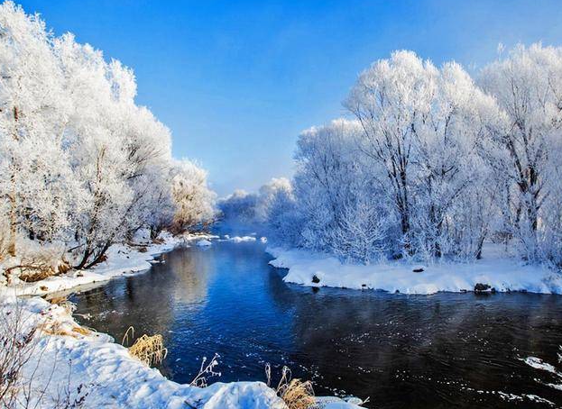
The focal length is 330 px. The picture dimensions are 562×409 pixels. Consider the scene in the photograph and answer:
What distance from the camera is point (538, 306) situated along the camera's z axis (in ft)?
50.1

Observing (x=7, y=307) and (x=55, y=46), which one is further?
(x=55, y=46)

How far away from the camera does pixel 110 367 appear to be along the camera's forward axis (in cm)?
701

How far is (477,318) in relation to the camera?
46.1ft

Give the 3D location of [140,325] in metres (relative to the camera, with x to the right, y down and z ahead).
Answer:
(-5.73, 4.94, 13.70)

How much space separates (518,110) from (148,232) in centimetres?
4822

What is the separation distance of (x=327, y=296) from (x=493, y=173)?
1392 cm

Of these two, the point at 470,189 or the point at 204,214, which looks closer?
the point at 470,189

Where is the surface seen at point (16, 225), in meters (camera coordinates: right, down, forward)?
(-14.26, 1.14, 18.13)

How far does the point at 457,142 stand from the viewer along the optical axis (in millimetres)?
22594

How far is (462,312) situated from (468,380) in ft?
22.4

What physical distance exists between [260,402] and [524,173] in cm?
2305

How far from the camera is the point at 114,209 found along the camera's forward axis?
23.9m

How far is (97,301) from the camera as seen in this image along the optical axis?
17.4 metres

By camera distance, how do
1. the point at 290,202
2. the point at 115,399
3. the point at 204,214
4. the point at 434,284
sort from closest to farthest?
the point at 115,399 < the point at 434,284 < the point at 290,202 < the point at 204,214

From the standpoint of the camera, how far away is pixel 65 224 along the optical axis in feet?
63.5

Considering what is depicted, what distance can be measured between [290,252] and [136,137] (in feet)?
60.4

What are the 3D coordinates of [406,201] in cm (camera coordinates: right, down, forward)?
(944, -24, 2515)

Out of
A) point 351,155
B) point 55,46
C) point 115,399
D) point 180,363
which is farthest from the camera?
point 351,155

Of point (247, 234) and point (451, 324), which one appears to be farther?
point (247, 234)

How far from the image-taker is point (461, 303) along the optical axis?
1656 cm

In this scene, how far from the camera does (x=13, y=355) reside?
3648 millimetres

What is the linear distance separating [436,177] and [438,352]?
613 inches
